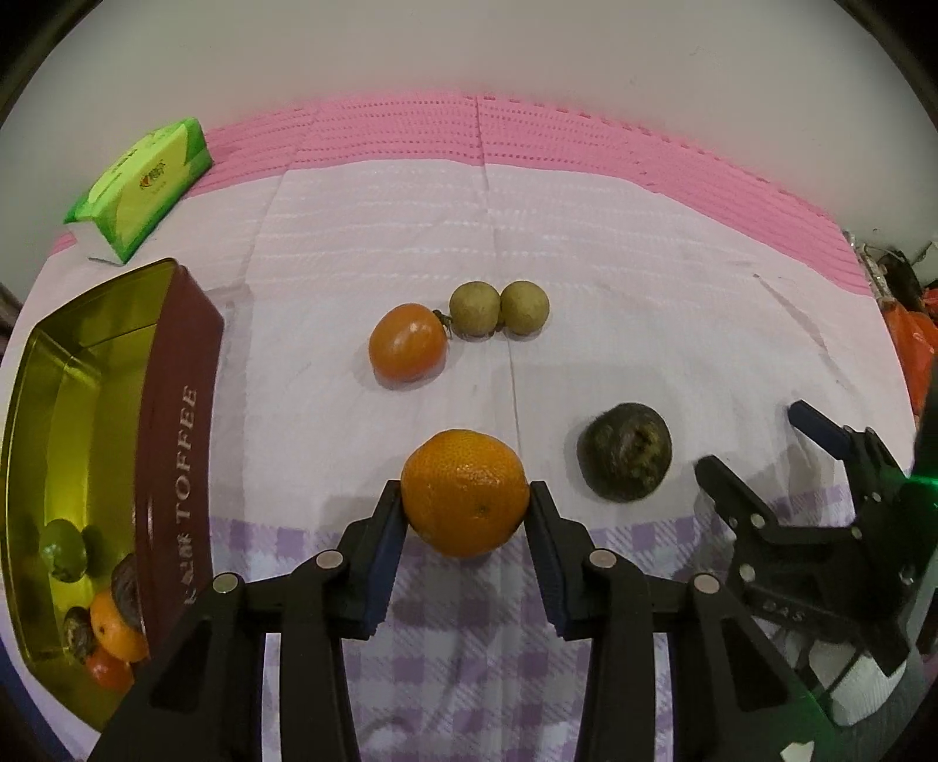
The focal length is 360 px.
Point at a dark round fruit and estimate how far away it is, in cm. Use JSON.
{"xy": [623, 451], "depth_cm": 13.6}
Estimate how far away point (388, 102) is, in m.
0.267
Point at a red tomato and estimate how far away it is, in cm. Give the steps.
Location: (408, 340)
Opposite edges: (371, 362), (442, 324)
Span in pixels = sqrt((442 - 371)^2 + (362 - 324)^2) = 81 px
True span: about 3.3 cm
Depth = focal length * true span / span in pixels = 360 * 3.3 / 81 = 14.7 cm
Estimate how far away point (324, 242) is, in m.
0.191
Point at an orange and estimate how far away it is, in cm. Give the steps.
Location: (464, 485)
Opposite edges: (420, 446), (510, 536)
Span in pixels = sqrt((510 - 420)^2 + (536 - 446)^2) = 127 px
True span: about 3.8 cm
Depth = focal length * true span / span in pixels = 360 * 3.8 / 127 = 10.8 cm
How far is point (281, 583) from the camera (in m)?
0.068
